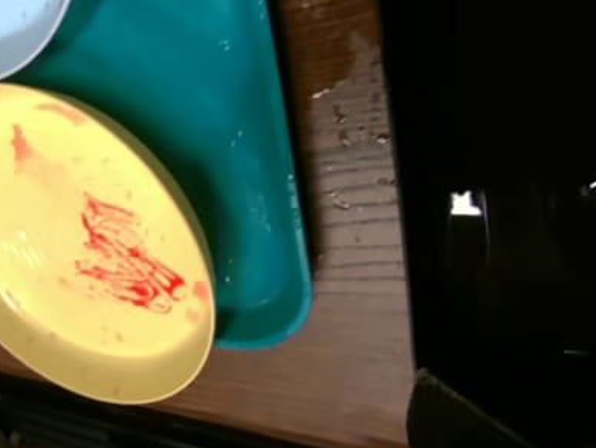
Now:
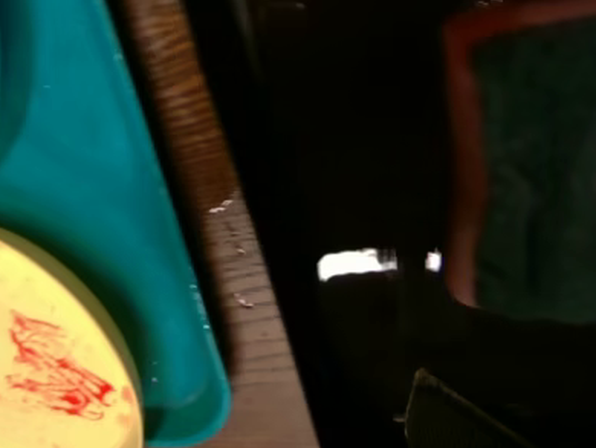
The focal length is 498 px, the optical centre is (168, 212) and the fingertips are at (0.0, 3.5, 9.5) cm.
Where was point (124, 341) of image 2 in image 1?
[203, 234]
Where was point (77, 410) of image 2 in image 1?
[144, 302]
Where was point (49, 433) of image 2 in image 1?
[113, 322]
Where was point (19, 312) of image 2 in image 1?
[92, 196]
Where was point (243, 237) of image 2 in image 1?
[351, 126]
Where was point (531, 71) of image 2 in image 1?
out of view
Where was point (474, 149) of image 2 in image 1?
out of view
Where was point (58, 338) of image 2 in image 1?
[132, 226]
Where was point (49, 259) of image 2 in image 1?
[133, 140]
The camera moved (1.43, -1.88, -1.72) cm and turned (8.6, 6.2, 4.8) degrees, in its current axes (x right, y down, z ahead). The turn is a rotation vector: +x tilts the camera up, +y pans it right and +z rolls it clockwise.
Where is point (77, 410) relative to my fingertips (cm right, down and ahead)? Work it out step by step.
Same point in image 1: (144, 302)
Lens distortion: small
With the camera's turn undone = (144, 302) rotated by (-8.6, -6.2, -4.8) degrees = (99, 388)
Shift in x = 99 - 77 = 22 px
Pixels from centre = 99 - 168 = -69 px
Depth = (focal length * move right - pixels from centre * move ahead) / shift = (498 * 1.43 - (-69) * (-1.72)) / 22 = (712.14 - 118.68) / 22 = 593.46 / 22 = 27.0 cm
Right of the camera = (x - centre x) * depth / focal length = (77 - 168) * 27.0 / 498 = -4.9 cm
Down from the camera = (y - centre y) * depth / focal length = (410 - 212) * 27.0 / 498 = 10.7 cm
Offset = (right, down, depth) - fingertips = (-4.9, 10.7, 27.0) - (0.0, 3.5, 9.5) = (-4.9, 7.2, 17.5) cm
Between the fingers? no
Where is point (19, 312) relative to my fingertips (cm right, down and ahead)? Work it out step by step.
Same point in image 1: (92, 196)
Lens distortion: small
With the camera's turn undone = (92, 196) rotated by (-8.6, -6.2, -4.8) degrees = (37, 280)
Shift in y = 280 - 312 = -32 px
Pixels from centre = 280 - 212 = 68 px
Depth = (focal length * move down - pixels from centre * move ahead) / shift = (498 * (-1.88) - 68 * (-1.72)) / (-32) = (-936.24 - (-116.96)) / (-32) = -819.28 / (-32) = 25.6 cm
Right of the camera = (x - centre x) * depth / focal length = (19 - 168) * 25.6 / 498 = -7.7 cm
Down from the camera = (y - centre y) * depth / focal length = (312 - 212) * 25.6 / 498 = 5.1 cm
Offset = (right, down, depth) - fingertips = (-7.7, 5.1, 25.6) - (0.0, 3.5, 9.5) = (-7.7, 1.6, 16.1) cm
Between the fingers? no
